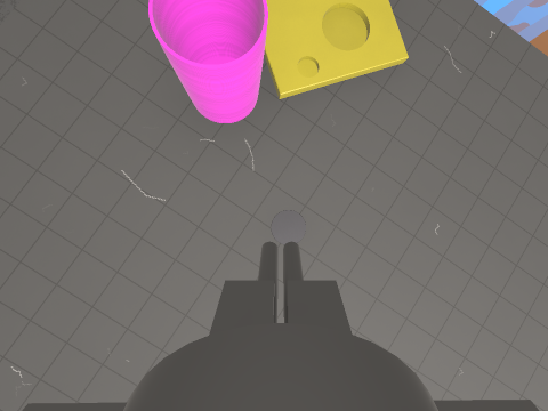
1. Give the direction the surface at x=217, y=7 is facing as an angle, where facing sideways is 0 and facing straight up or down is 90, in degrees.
About 1°.
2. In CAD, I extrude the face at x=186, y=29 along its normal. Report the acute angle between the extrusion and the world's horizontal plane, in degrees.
About 1°.
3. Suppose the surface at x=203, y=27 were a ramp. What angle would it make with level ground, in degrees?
About 88°.
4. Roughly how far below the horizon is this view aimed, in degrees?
About 85°.
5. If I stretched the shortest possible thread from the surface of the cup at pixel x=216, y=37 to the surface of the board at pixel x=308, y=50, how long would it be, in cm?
About 1 centimetre.
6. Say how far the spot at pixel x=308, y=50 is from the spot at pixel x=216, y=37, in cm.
About 6 centimetres.
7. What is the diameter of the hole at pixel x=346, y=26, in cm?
About 3 centimetres.
